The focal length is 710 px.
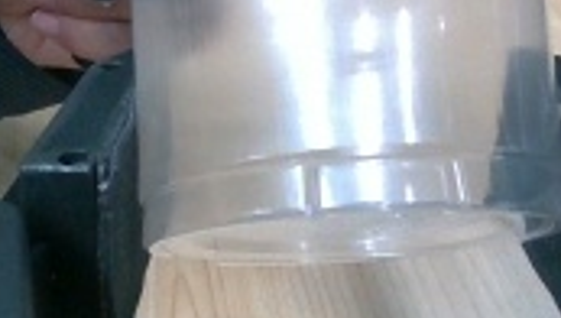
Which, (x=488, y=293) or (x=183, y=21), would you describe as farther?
(x=488, y=293)

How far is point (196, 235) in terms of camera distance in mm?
78

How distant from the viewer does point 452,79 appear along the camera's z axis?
0.07 m

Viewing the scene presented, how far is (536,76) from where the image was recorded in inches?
3.17

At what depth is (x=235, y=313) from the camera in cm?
30.8

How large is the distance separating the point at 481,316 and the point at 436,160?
247 mm

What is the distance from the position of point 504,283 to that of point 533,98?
24.8cm

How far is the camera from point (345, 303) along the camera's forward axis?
30.8cm

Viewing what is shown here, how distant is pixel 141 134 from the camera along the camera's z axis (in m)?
0.08

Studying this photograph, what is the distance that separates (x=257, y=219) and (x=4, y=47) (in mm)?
214

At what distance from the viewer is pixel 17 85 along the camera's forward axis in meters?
0.27

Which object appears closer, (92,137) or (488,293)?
(92,137)

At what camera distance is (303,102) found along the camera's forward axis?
73 millimetres

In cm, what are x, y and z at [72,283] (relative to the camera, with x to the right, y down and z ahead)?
(-2.2, 1.3, 7.7)

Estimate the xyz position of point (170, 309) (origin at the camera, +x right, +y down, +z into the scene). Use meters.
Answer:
(-0.047, 0.063, 0.310)

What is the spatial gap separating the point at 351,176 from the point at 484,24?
0.075ft

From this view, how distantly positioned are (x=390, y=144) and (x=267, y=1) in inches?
0.79

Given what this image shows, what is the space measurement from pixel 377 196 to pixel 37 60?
8.67 inches

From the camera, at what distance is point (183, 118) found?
0.256 feet

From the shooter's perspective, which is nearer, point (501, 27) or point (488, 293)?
point (501, 27)

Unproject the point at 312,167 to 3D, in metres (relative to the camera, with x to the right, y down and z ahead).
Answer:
(0.003, 0.001, 0.071)
